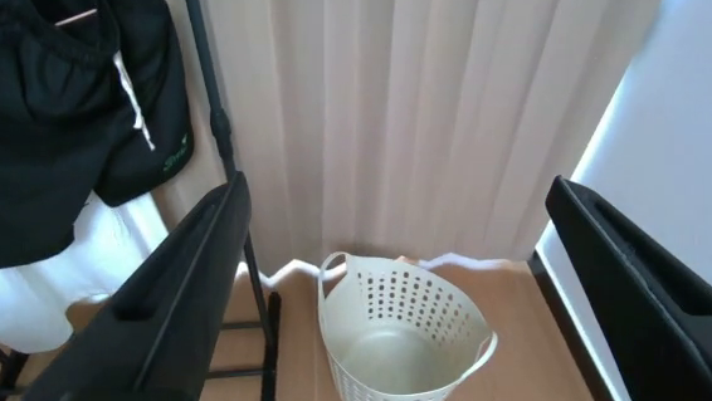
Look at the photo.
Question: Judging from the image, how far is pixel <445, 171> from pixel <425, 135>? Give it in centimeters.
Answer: 15.2cm.

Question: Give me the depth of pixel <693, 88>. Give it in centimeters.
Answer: 83.5cm.

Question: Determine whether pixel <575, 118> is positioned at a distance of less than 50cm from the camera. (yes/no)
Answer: No.

